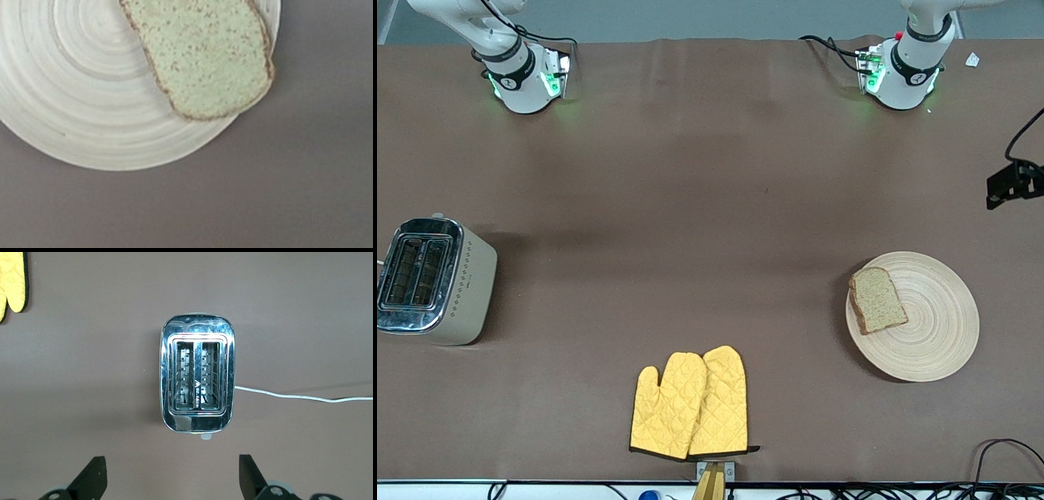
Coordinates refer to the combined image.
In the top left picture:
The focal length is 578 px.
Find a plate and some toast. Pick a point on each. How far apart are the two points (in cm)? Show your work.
Plate: pixel (52, 0), depth ≈ 56.3 cm
Toast: pixel (201, 35), depth ≈ 53.4 cm
Difference across the image ≈ 14.6 cm
Depth difference = 56.3 − 53.4 = 2.9 cm
Distance = √(difference across the image² + depth difference²) = √(14.6² + 2.9²) = 14.9 cm
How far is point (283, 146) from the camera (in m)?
0.601
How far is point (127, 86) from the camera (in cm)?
57.8
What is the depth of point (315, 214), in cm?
61.3
